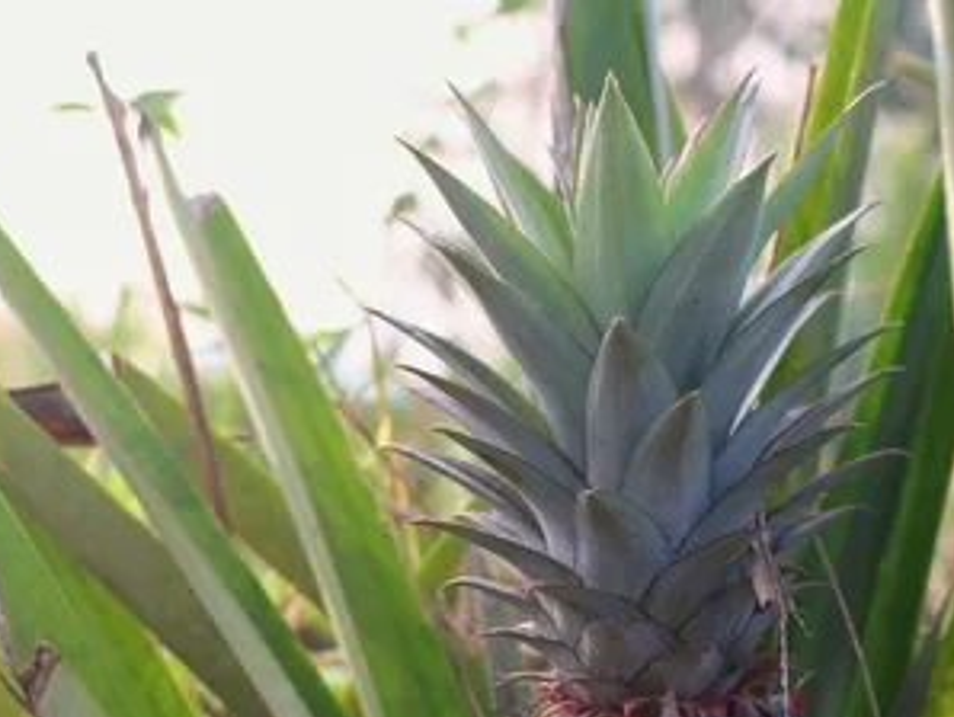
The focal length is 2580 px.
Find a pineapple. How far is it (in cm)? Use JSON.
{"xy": [654, 590], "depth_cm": 70.7}
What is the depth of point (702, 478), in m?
0.70
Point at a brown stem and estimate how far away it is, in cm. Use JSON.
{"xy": [164, 299], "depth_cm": 83.5}
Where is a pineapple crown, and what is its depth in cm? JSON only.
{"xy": [641, 398], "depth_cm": 69.0}
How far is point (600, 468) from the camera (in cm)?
70.1
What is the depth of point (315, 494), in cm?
79.3
